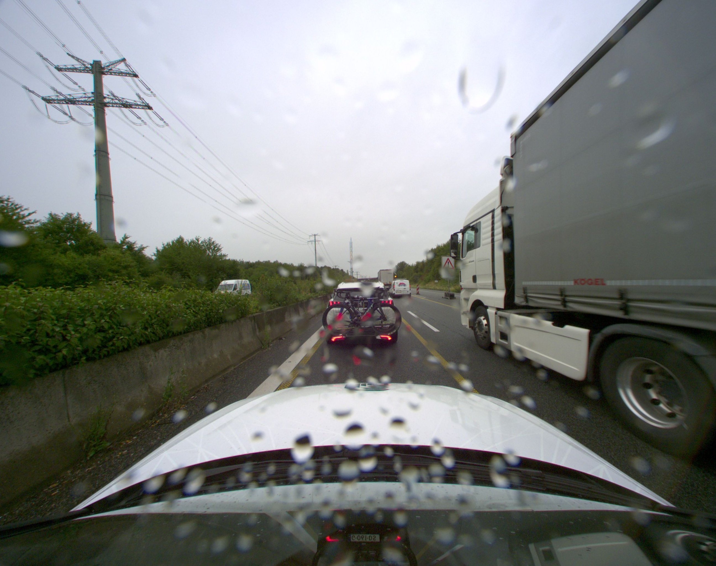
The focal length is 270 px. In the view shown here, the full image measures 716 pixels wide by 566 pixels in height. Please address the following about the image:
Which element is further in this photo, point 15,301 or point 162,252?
point 162,252

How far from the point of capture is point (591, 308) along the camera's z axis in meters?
3.02

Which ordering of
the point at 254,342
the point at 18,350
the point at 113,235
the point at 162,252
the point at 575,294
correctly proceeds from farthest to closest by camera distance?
the point at 113,235 > the point at 162,252 > the point at 254,342 > the point at 575,294 > the point at 18,350

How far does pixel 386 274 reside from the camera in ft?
170

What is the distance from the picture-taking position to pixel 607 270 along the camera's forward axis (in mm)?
2827

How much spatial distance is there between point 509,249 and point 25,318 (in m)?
6.05

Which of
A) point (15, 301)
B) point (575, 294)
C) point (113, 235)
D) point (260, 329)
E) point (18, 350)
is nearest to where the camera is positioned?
point (18, 350)

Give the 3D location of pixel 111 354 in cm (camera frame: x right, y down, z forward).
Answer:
(-263, 75, 280)

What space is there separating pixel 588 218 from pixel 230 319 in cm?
587

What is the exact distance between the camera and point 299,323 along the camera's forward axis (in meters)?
9.72

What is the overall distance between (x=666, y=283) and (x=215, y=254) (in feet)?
148

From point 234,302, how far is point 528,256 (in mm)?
5528

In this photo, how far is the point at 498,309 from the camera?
5245mm

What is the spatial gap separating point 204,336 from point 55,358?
2229 mm

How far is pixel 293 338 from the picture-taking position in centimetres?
756

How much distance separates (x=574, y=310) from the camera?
329 centimetres

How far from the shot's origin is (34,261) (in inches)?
821

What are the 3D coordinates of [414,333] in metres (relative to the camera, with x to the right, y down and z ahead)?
(1.51, 1.52, 7.85)

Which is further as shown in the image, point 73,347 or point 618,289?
point 618,289

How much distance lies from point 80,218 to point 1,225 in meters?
15.6

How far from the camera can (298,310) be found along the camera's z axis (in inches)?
408

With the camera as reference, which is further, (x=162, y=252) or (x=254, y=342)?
(x=162, y=252)

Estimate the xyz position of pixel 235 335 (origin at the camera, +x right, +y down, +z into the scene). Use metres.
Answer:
(-2.57, 1.07, 5.40)
